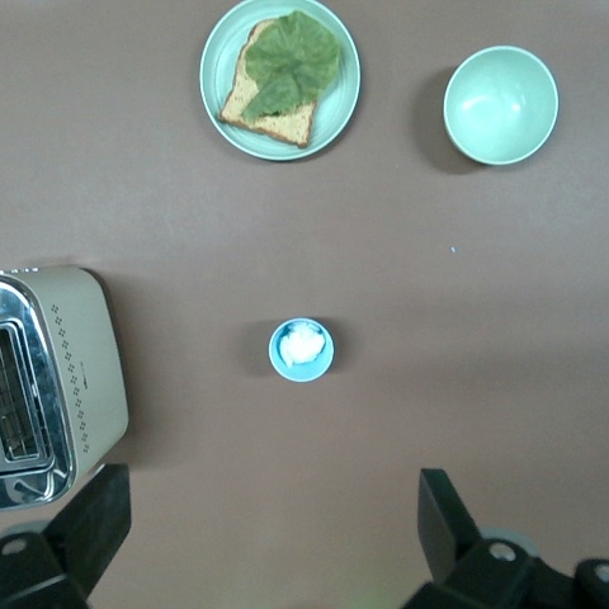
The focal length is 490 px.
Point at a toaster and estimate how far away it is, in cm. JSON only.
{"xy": [32, 335], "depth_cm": 49.6}
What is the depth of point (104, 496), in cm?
13.4
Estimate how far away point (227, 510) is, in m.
0.70
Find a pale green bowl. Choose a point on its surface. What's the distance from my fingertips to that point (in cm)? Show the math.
Where the fingertips would meet: pixel (275, 495), depth ≈ 16.4 cm
Pale green bowl: pixel (500, 104), depth ≈ 61.6 cm
Ahead = object depth − fingertip depth = 61.6 − 16.4 = 45.2 cm
Right of the fingertips ≈ 25.6 cm
Down from the fingertips ≈ -32.1 cm
Distance = √(ahead² + right² + down²) = √(45.2² + 25.6² + (-32.1)²) = 61.1 cm
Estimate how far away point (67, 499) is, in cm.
70.2
